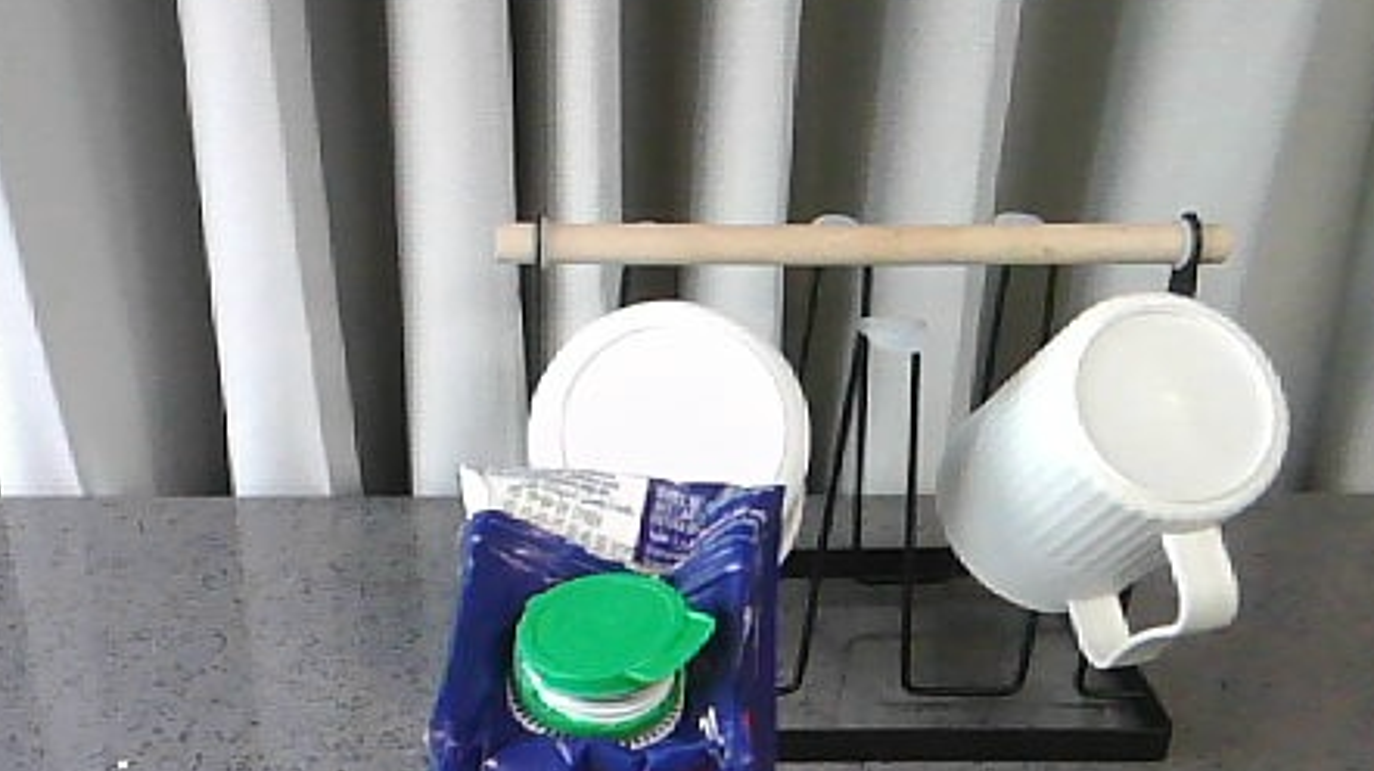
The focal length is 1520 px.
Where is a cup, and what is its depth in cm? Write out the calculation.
Position in the image: (1139, 430)
Edges: (1010, 602), (1268, 363)
Size in pixels = √((1268 − 1010)² + (602 − 363)²) = 352 px
Actual size ≈ 11.4 cm
Depth = focal length × actual size ÷ size in pixels = 1520 × 11.4 ÷ 352 = 49.2 cm
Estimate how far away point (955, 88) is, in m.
0.614
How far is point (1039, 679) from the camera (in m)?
0.576
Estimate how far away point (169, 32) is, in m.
0.633
